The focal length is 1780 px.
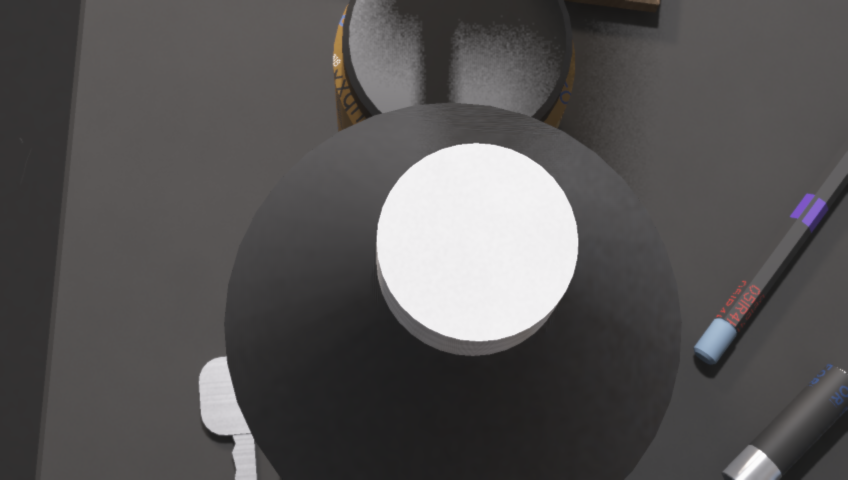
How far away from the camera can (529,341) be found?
28.1 centimetres

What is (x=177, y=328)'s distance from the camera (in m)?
0.57

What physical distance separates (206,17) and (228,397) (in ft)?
0.42

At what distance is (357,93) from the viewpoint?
48.8cm

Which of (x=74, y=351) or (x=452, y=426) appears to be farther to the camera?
(x=74, y=351)

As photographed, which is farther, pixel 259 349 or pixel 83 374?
pixel 83 374

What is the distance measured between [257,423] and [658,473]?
0.26m

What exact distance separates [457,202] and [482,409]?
0.149 ft

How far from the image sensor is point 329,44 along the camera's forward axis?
1.950 feet

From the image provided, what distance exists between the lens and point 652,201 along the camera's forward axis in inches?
23.09

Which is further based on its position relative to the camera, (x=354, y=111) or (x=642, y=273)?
(x=354, y=111)

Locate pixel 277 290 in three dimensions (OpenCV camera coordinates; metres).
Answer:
(-0.026, 0.009, 0.320)

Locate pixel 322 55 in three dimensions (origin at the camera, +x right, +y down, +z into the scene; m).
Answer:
(-0.034, -0.062, 0.593)

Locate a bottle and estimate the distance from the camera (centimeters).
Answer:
(452,306), 26.2 centimeters

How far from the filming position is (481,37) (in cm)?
49.0

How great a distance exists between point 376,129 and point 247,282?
38 mm

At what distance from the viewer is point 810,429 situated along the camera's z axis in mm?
559

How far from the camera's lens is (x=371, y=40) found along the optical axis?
0.49 metres
